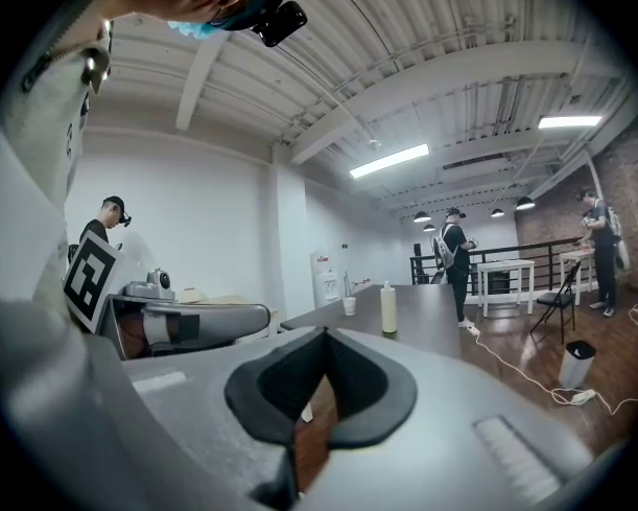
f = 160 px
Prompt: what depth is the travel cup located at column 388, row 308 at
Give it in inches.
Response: 21.9in.

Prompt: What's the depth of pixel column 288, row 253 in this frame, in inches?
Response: About 81.7in.

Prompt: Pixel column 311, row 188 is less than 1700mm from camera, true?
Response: nope

